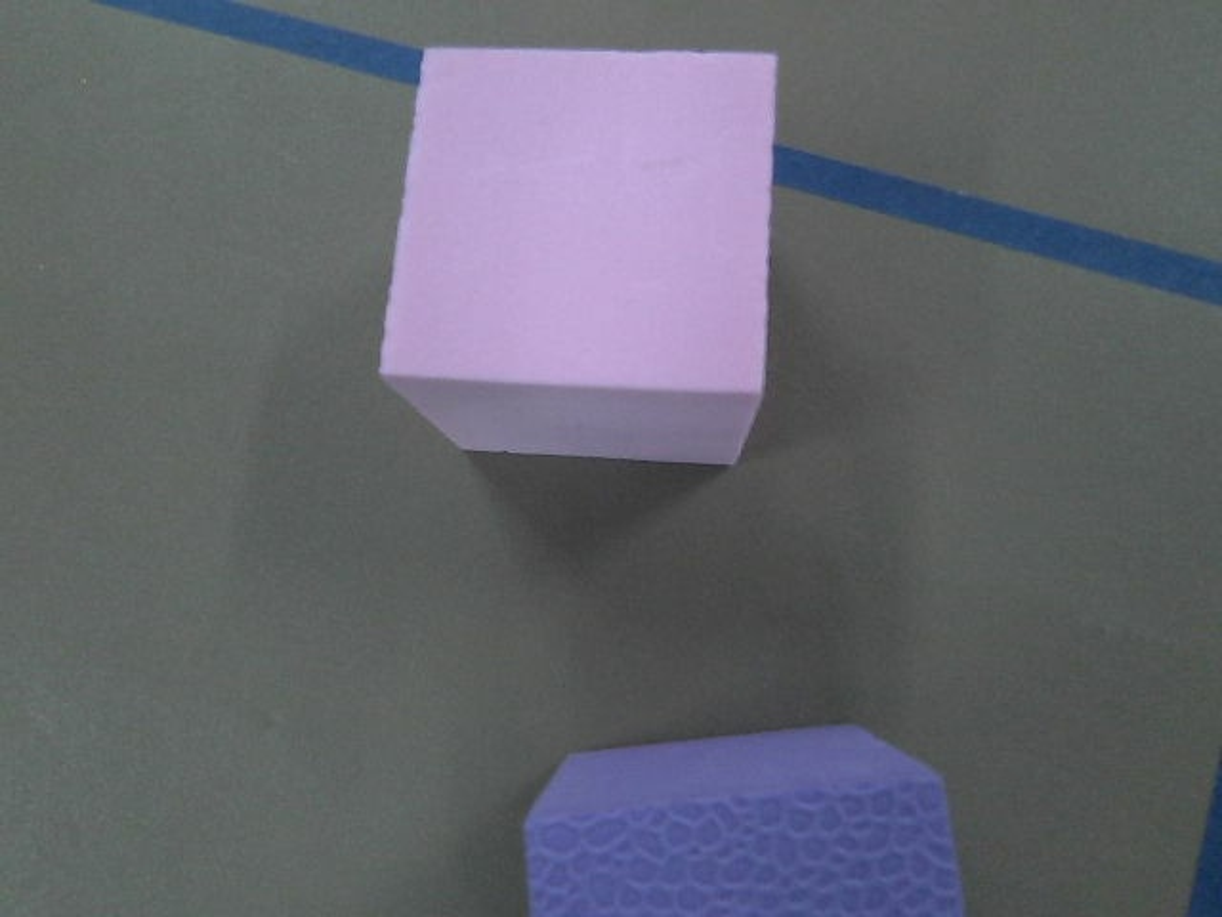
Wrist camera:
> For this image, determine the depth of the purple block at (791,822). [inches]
about 5.0 inches
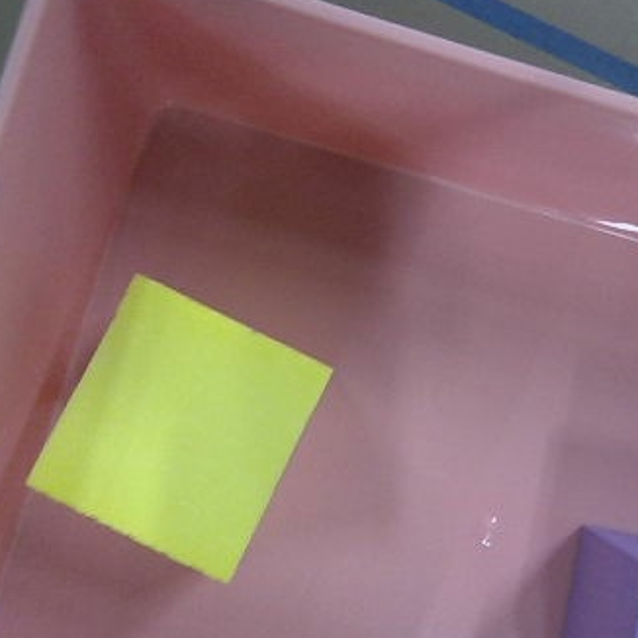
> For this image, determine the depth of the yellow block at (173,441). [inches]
about 9.8 inches
